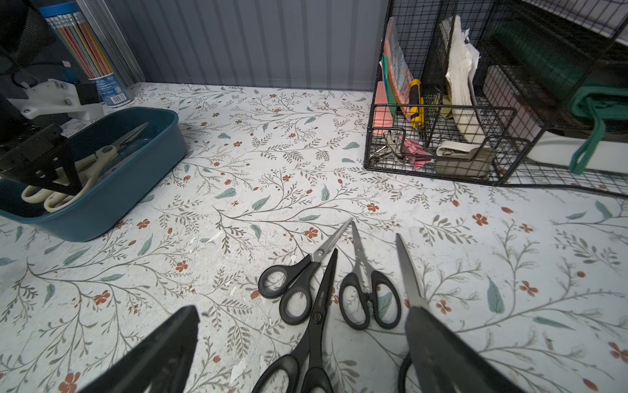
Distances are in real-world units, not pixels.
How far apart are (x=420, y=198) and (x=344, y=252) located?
0.133 m

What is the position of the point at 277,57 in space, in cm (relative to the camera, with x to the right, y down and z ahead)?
(-7.0, -32.9, 57.6)

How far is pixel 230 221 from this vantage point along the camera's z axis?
30.7cm

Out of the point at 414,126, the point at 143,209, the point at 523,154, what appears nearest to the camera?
the point at 523,154

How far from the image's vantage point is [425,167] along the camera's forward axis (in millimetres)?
336

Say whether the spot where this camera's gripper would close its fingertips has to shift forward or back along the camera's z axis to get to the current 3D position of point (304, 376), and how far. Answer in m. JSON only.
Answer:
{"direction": "forward", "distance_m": 0.093}

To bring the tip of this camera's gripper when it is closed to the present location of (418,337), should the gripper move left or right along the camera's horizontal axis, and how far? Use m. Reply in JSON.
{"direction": "right", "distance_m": 0.046}

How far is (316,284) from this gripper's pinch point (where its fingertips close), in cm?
15.3

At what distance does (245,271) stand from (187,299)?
0.214 ft

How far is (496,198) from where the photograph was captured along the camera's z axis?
291 millimetres

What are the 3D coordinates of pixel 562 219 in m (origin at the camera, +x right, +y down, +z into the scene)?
(0.309, 0.031, 0.263)

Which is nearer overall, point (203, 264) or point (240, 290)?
point (240, 290)

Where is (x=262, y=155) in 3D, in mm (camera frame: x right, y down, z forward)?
(-76, -63, 400)

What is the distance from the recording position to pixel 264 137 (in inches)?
17.24

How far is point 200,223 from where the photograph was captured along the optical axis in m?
0.310

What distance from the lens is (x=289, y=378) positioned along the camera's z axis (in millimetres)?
185

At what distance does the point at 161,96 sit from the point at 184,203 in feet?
1.458

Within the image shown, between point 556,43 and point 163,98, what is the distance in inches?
30.88

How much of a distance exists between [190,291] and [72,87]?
29.9 centimetres

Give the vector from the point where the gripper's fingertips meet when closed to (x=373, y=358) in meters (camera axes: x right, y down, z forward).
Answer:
(0.060, 0.085, 0.098)

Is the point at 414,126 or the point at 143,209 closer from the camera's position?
the point at 143,209

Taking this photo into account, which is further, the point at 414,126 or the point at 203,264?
the point at 414,126

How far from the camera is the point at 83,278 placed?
0.269 m

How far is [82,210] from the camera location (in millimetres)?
267

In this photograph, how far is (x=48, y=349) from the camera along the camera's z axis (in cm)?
22.0

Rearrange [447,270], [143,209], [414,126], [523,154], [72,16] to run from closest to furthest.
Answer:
[447,270]
[523,154]
[143,209]
[414,126]
[72,16]

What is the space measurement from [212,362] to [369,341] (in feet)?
0.477
